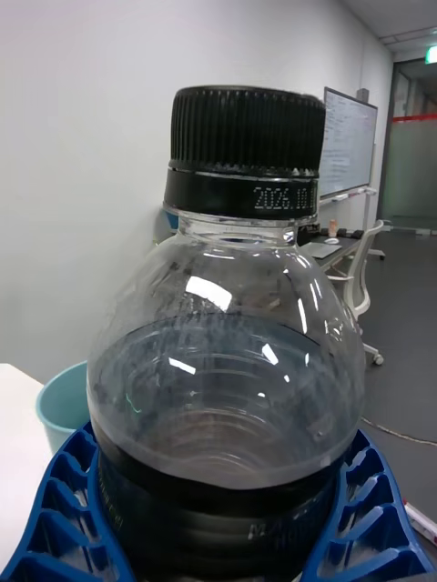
- Need depth of the surface at (205, 45) from the camera. Roughly is fine.
- 2.1 metres
- Who's farther from the camera here, the surface at (15, 453) or the surface at (369, 406)?
- the surface at (369, 406)
- How far away from the viewer does the surface at (24, 211) sit? Roughly is fine.
- 1.4 metres
- Work out how far the surface at (349, 47) is from the camera's viewpoint. Roughly is fine.
- 3.9 metres
- I'm wondering how far the surface at (349, 47) is from the surface at (33, 115). Roughly is fine.
- 3.9 metres
- Could you estimate how far the surface at (370, 426) is from the camera? Roughly is fine.
- 1.8 metres
- Measure how far the surface at (24, 211) and the surface at (369, 406) are from each other. Roughly is fine.
- 2.0 metres
